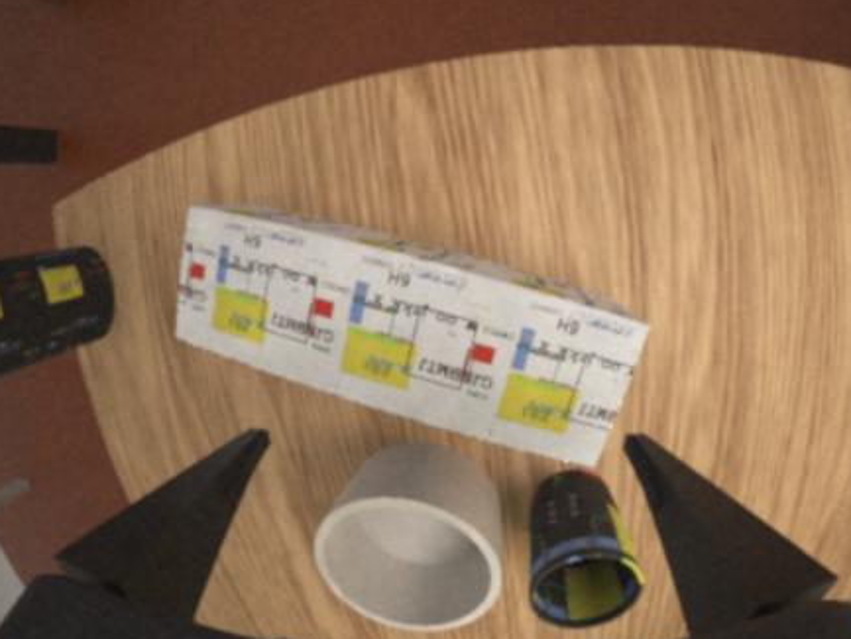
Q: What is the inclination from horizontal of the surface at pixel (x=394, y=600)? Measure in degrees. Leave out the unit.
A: 89
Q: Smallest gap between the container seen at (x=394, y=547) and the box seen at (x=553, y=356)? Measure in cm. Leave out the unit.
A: 3.9
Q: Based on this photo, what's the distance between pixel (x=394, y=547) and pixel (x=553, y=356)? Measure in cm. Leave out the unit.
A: 16.5
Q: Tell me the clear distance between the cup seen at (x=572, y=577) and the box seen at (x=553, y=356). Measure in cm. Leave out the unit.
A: 3.5
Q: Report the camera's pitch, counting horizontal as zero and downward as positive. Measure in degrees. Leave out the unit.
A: 74
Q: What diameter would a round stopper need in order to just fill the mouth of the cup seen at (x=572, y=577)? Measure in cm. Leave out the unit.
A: 4.6
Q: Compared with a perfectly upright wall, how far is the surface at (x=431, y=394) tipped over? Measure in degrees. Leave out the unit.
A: 90
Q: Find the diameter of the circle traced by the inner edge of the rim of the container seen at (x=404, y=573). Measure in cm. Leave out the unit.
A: 8.0
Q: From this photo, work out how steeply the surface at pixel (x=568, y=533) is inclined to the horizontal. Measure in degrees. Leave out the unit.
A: 89
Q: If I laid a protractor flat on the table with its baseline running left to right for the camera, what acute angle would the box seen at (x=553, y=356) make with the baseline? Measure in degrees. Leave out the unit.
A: 14
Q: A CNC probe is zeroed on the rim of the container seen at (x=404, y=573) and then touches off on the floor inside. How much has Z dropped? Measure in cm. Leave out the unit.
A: 4.7
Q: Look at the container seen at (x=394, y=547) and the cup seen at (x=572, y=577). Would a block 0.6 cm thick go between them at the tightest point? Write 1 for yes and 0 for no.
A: 1
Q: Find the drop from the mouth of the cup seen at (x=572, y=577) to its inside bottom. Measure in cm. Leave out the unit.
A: 6.3
